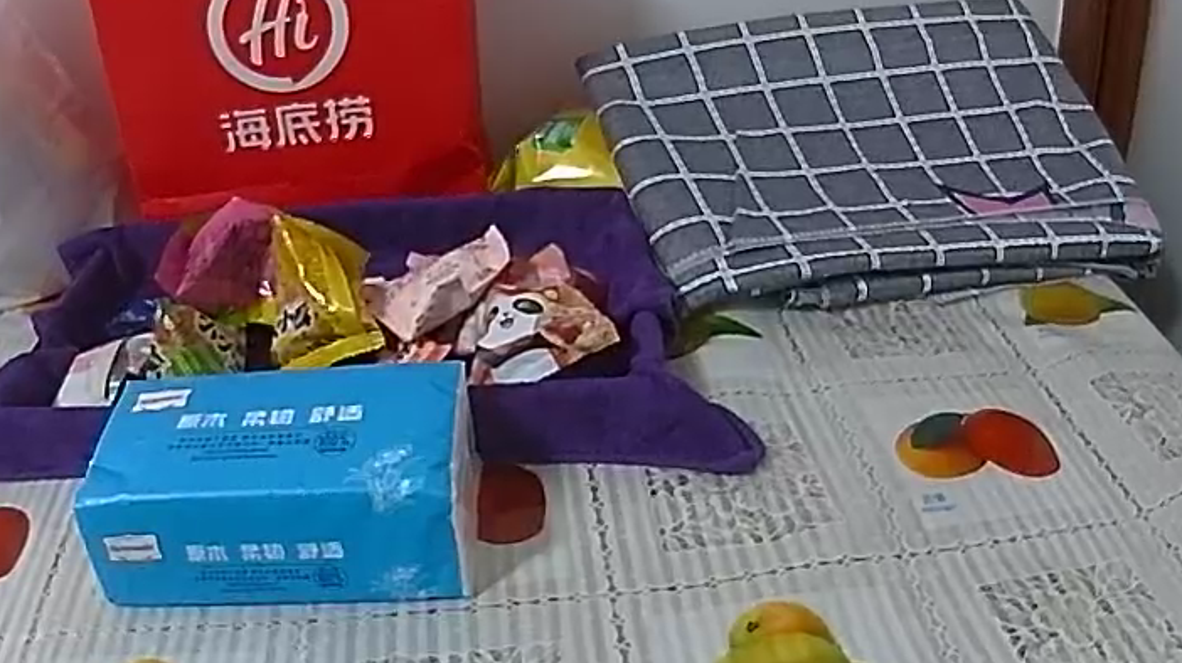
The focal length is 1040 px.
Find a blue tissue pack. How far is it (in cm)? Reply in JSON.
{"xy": [263, 487], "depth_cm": 37.8}
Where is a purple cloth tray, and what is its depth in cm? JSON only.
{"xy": [618, 404], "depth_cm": 45.6}
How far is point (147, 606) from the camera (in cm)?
40.8
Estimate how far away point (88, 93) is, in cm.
66.2
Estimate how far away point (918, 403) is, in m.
0.488
